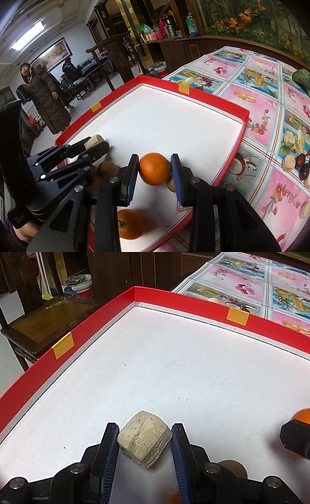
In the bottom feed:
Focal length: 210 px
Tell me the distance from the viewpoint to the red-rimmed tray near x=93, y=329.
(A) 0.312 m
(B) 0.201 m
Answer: (B) 0.201 m
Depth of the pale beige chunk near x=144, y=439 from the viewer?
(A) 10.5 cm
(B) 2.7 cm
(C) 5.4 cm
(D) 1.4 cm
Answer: (A) 10.5 cm
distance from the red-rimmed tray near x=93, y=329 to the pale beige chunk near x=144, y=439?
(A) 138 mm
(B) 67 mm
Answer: (A) 138 mm
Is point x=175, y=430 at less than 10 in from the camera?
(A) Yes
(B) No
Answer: (A) Yes
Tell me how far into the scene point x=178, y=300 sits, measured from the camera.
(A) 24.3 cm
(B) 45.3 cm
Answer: (A) 24.3 cm
